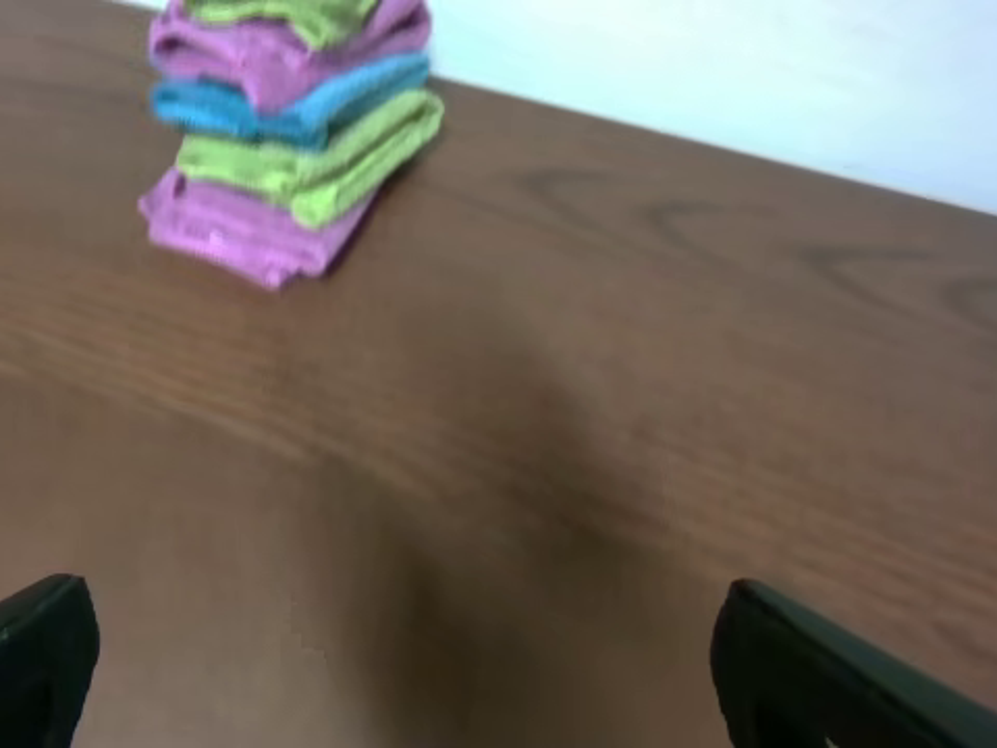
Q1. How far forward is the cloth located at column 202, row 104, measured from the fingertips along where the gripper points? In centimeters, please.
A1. Around 33.1 centimeters to go.

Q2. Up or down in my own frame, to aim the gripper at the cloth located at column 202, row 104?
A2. Shift up.

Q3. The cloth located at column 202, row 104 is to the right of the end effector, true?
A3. No.

